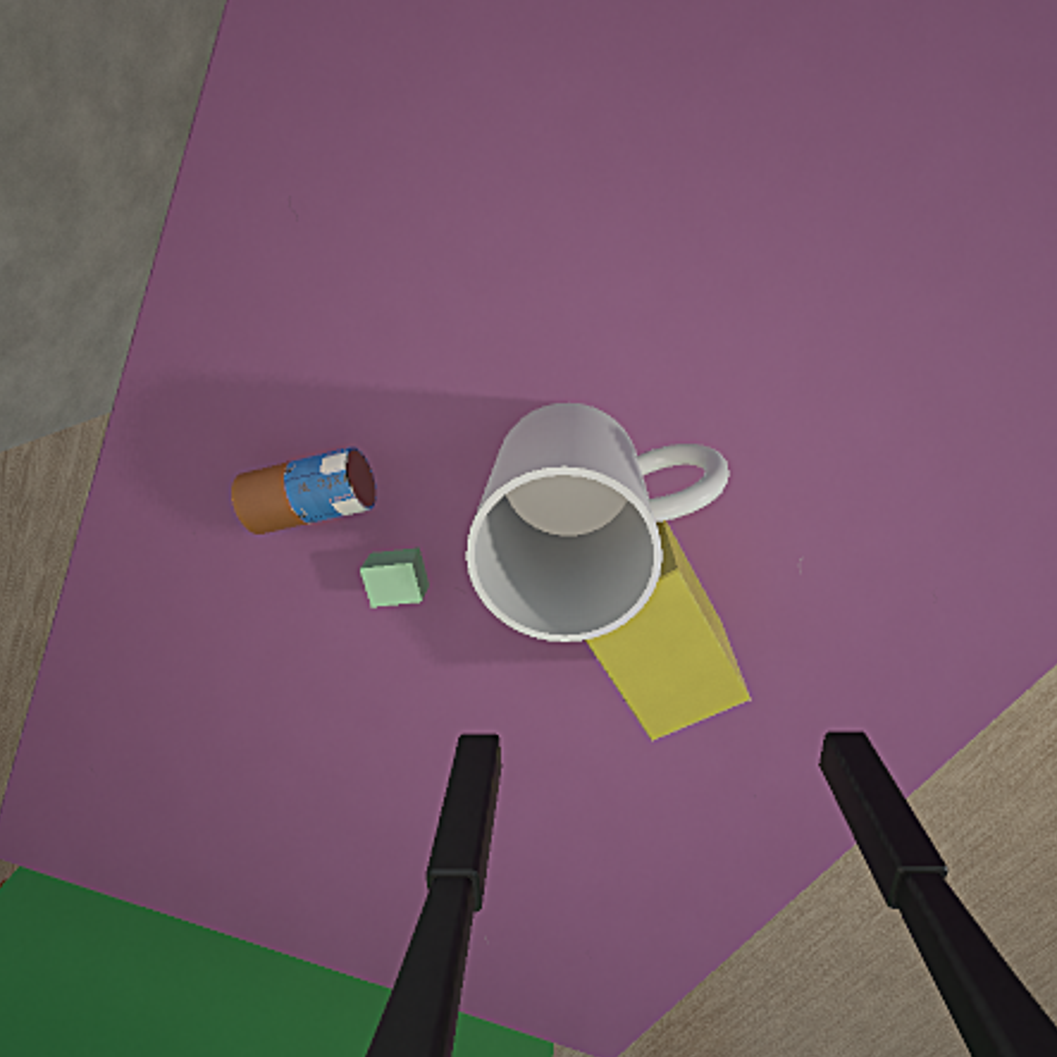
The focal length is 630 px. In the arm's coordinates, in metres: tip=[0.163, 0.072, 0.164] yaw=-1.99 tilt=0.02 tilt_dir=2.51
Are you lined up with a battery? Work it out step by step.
Battery: pixel (304, 490)
Going straight down, the gripper lands at: (612, 458)
Offset right in the image ≈ -0.152 m
Offset up in the image ≈ -0.007 m
Image right, in the arm's axes = (cos(yaw), sin(yaw)) = (cos(-1.99), sin(-1.99)) = (-0.407, -0.913)
Image up, in the arm's axes = (-sin(yaw), cos(yaw)) = (0.913, -0.407)
Move = offset right × image right + offset up × image up = -0.152 × (-0.407, -0.913) + (-0.007) × (0.913, -0.407) = (0.055, 0.142) m
New position = tip + move = (0.163, 0.072) + (0.055, 0.142) = (0.218, 0.214) m
Length of the move = √(0.055² + 0.142²) = 0.152 m
Lined up (within 0.02 m)? 0.152 ≥ 0.02, so no
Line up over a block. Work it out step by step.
Block: pixel (671, 652)
Going straight down, the gripper lands at: (612, 458)
Offset right in the image ≈ 0.027 m
Offset up in the image ≈ -0.075 m
Image right, in the arm's axes = (cos(yaw), sin(yaw)) = (cos(-1.99), sin(-1.99)) = (-0.407, -0.913)
Image up, in the arm's axes = (-sin(yaw), cos(yaw)) = (0.913, -0.407)
Move = offset right × image right + offset up × image up = 0.027 × (-0.407, -0.913) + (-0.075) × (0.913, -0.407) = (-0.079, 0.006) m
New position = tip + move = (0.163, 0.072) + (-0.079, 0.006) = (0.084, 0.078) m
Length of the move = √((-0.079)² + 0.006²) = 0.079 m
Already lined up (within 0.02 m)? 0.079 ≥ 0.02, so no
